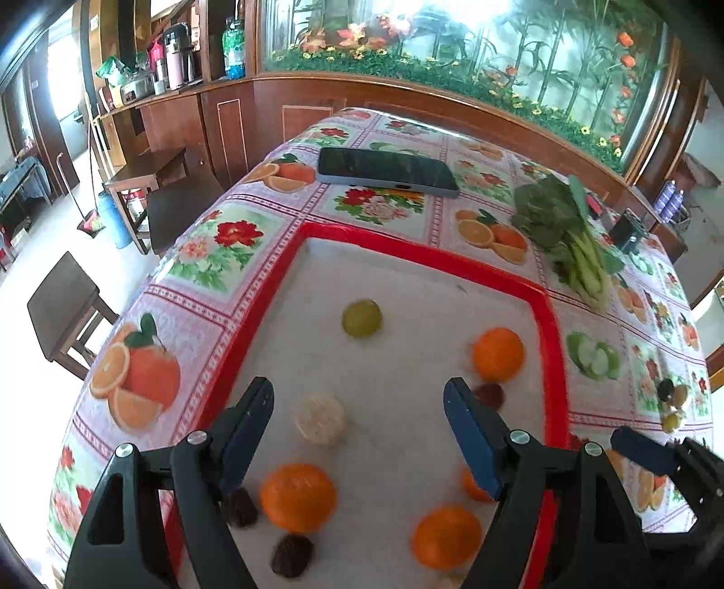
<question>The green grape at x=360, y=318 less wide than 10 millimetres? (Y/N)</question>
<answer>N</answer>
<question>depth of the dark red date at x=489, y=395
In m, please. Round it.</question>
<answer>0.15 metres</answer>
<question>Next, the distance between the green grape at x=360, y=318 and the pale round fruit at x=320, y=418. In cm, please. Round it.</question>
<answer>7 centimetres</answer>
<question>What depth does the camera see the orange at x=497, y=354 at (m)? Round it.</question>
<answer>0.15 metres</answer>
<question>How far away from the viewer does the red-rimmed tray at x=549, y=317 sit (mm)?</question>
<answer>177 millimetres</answer>
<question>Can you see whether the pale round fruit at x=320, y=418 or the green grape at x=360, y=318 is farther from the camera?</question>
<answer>the green grape</answer>
